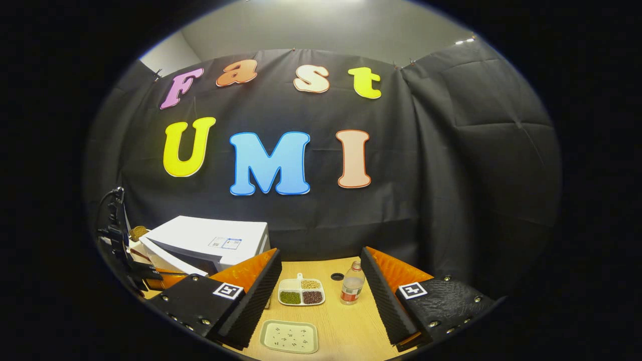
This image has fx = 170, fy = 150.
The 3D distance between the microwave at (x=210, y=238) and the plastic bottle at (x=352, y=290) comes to 44 centimeters.
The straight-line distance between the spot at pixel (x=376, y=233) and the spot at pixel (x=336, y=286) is 34 centimeters.
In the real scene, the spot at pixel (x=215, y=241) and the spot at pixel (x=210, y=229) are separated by 10 centimeters, point to point.
